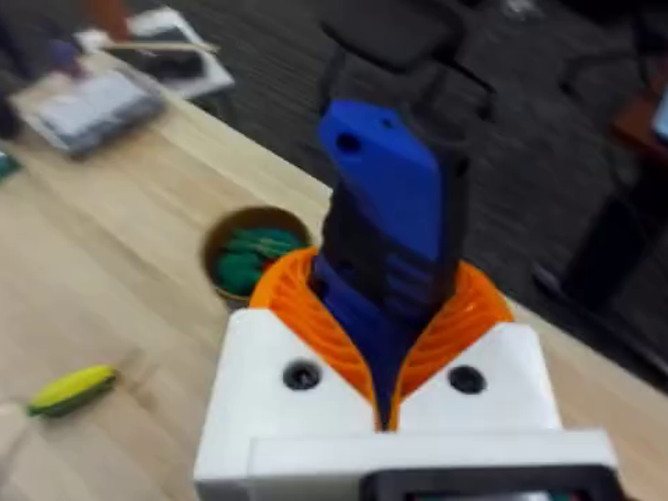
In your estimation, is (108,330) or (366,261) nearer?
(366,261)

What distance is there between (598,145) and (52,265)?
2263 mm

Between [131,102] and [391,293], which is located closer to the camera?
[391,293]

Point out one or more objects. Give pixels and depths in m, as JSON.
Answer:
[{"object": "blue screwdriver", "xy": [382, 196], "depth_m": 0.154}, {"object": "bucket", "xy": [225, 225], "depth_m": 0.672}, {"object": "yellow vegetable", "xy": [73, 390], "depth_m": 0.600}]

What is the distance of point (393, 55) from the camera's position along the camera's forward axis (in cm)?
180.9

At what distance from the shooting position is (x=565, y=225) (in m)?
2.006

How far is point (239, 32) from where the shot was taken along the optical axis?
8.869ft

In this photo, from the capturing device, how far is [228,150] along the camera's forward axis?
86.6 cm

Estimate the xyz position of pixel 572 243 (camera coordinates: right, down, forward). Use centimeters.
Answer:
(94.0, -2.7, 195.5)

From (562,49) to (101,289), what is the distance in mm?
2748

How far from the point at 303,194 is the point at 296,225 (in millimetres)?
157

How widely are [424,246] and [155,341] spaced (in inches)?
23.08

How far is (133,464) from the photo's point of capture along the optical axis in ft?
1.928

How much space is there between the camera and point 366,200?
0.157 m

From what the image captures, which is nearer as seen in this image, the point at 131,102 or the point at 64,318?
the point at 64,318

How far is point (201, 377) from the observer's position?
0.644m

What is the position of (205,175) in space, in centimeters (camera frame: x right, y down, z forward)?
(-20.5, -12.2, 83.5)

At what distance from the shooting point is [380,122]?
152 millimetres
